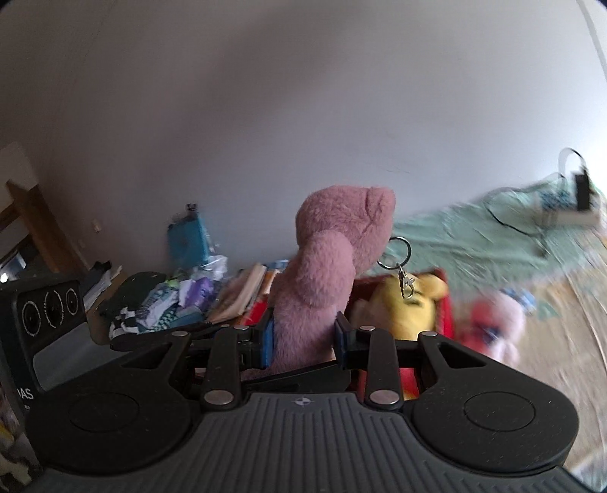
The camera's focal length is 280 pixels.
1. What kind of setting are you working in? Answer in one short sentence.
I'm in a cluttered, dimly lit room, beside a cloth-covered surface against a plain pale wall.
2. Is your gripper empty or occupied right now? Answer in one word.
Occupied
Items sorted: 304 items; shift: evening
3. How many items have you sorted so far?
304 items
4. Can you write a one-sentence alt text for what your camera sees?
A black robotic gripper holds a fuzzy pink plush with a metal key ring in front of a cluttered surface.
5. Checking: how far is the bear at x=334, y=258 from my camera right now? Round it.
The camera is 0.12 m from the bear at x=334, y=258.
